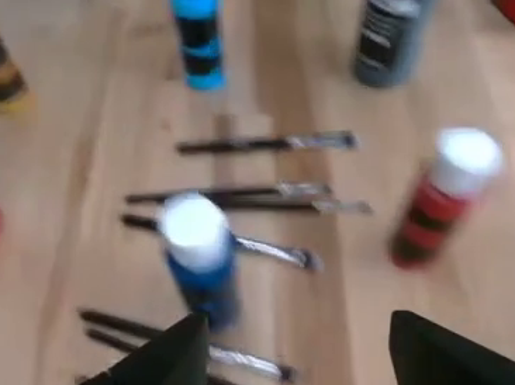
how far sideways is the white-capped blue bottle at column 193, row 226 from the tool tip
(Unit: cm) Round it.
4 cm left

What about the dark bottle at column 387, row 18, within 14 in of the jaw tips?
Yes

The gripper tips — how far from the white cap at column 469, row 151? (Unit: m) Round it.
0.15 m

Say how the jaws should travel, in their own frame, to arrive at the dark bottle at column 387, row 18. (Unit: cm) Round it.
7 cm right, 10 cm up, 26 cm forward

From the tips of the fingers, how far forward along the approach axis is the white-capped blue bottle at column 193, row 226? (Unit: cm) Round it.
9 cm

